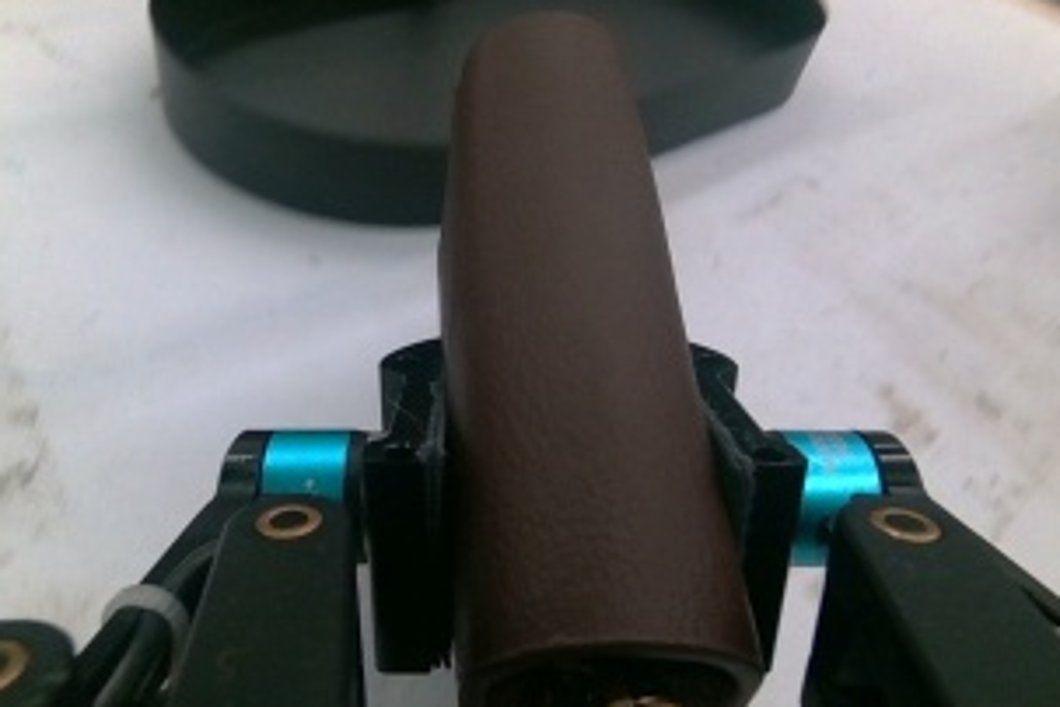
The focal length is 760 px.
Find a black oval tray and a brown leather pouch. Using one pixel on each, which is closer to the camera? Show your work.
Black oval tray: at (309, 61), depth ≈ 29.0 cm
Brown leather pouch: at (603, 614), depth ≈ 7.3 cm
Compare the depths: 7.3 < 29.0
Answer: brown leather pouch
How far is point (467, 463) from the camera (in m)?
0.089
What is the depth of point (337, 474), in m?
0.086
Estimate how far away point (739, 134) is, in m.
0.306
